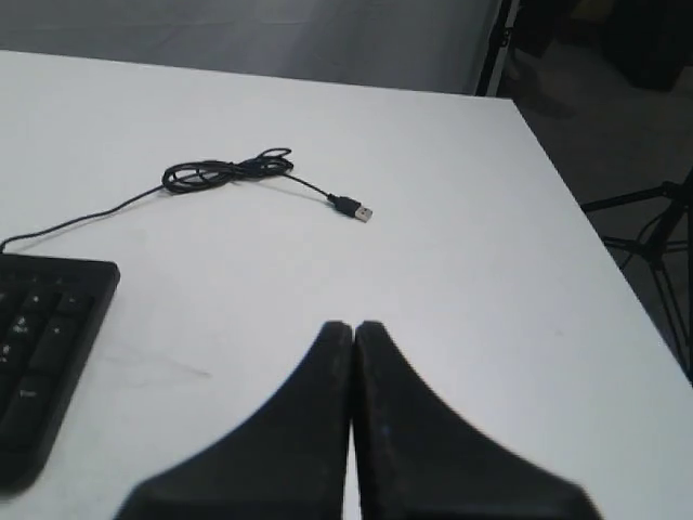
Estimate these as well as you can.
Camera-to-spot at (684,172) range, in cm? Digits only.
Answer: 229.3
Camera-to-spot at (530,296) range, in cm? Digits only.
Answer: 41.4
Camera-to-spot at (539,289) range, in cm? Digits only.
Answer: 42.1
Camera-to-spot at (414,321) range, in cm? Digits only.
Answer: 37.8
